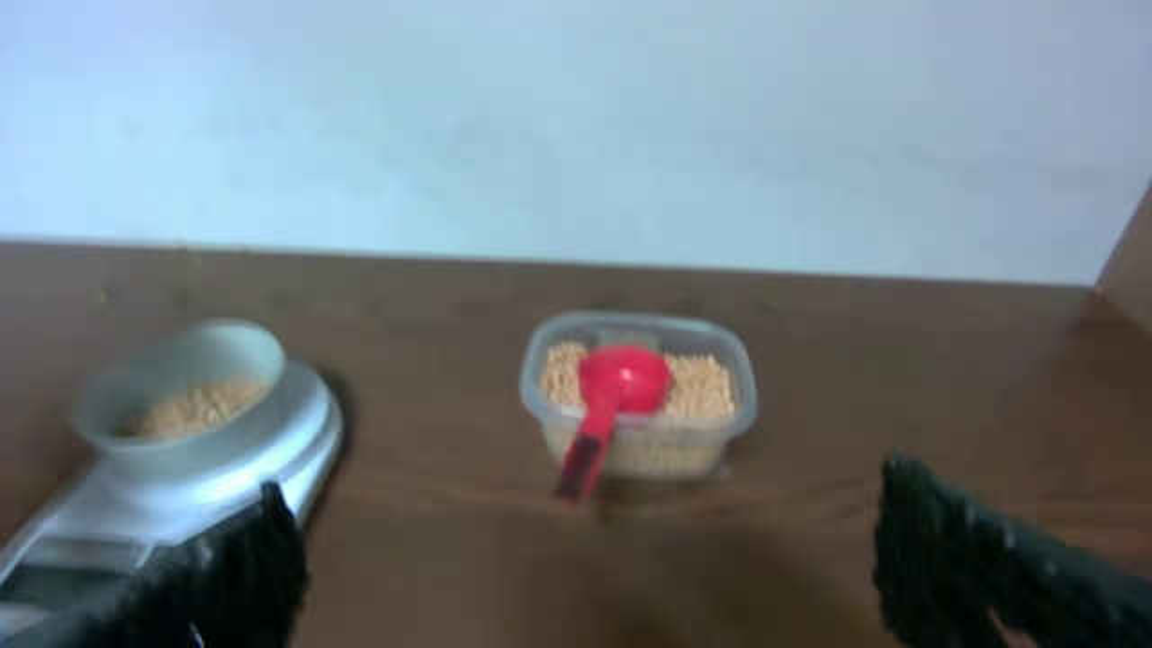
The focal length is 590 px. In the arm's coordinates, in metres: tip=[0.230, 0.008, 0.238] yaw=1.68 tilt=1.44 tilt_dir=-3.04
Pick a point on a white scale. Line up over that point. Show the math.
White scale: at (90, 539)
Where the gripper would land: below the image
Error right in the image ≈ -0.282 m
Error up in the image ≈ 0.160 m
Image right, in the arm's axes = (cos(yaw), sin(yaw)) = (cos(1.68), sin(1.68)) = (-0.109, 0.994)
Image up, in the arm's axes = (-sin(yaw), cos(yaw)) = (-0.994, -0.109)
Move = error right * image right + error up * image up = -0.282 * (-0.109, 0.994) + 0.160 * (-0.994, -0.109) = (-0.128, -0.298) m
New position = tip + move = (0.230, 0.008) + (-0.128, -0.298) = (0.102, -0.290) m
Length of the move = sqrt((-0.128)^2 + (-0.298)^2) = 0.324 m
Already lined up (within 0.02 m)? 0.324 >= 0.02, so no
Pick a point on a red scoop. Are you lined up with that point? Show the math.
Red scoop: at (625, 377)
Where the gripper would land: below the image
Error right in the image ≈ 0.040 m
Error up in the image ≈ 0.264 m
Image right, in the arm's axes = (cos(yaw), sin(yaw)) = (cos(1.68), sin(1.68)) = (-0.109, 0.994)
Image up, in the arm's axes = (-sin(yaw), cos(yaw)) = (-0.994, -0.109)
Move = error right * image right + error up * image up = 0.040 * (-0.109, 0.994) + 0.264 * (-0.994, -0.109) = (-0.267, 0.011) m
New position = tip + move = (0.230, 0.008) + (-0.267, 0.011) = (-0.037, 0.019) m
Length of the move = sqrt((-0.267)^2 + 0.011^2) = 0.267 m
Lined up (within 0.02 m)? 0.267 >= 0.02, so no
